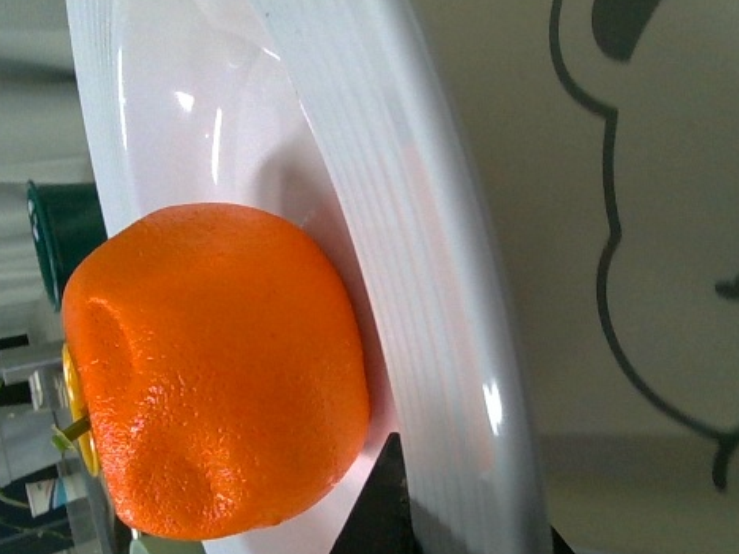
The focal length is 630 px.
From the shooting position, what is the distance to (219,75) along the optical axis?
0.544 ft

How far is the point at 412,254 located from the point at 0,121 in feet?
1.576

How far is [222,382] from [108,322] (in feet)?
0.079

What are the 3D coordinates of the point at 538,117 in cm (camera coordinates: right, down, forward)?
(3.2, -3.0, 12.2)

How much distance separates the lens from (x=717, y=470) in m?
0.102

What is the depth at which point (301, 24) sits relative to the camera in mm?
67

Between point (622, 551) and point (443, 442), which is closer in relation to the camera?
point (443, 442)

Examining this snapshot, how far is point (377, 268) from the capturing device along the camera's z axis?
0.224 feet

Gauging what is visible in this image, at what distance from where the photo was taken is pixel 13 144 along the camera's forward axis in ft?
1.581

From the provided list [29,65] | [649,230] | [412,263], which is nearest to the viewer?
[412,263]

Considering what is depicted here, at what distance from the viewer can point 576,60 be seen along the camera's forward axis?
0.113 meters

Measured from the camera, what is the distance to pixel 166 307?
0.111 meters

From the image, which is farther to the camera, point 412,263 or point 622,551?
point 622,551

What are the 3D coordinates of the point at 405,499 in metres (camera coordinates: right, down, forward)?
(0.005, 0.029, 0.080)

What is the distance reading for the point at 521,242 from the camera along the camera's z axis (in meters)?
0.132

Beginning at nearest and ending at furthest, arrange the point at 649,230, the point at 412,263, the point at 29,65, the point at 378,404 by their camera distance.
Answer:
the point at 412,263, the point at 649,230, the point at 378,404, the point at 29,65

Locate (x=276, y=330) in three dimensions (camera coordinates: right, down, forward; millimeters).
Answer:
(-17, 10, 115)

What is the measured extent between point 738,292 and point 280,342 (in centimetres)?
7.5

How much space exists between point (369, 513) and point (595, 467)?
0.066 meters

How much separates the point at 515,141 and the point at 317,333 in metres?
0.055

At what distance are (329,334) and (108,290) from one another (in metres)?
0.041

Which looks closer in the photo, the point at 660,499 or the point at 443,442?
the point at 443,442

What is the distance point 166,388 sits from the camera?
0.107 meters
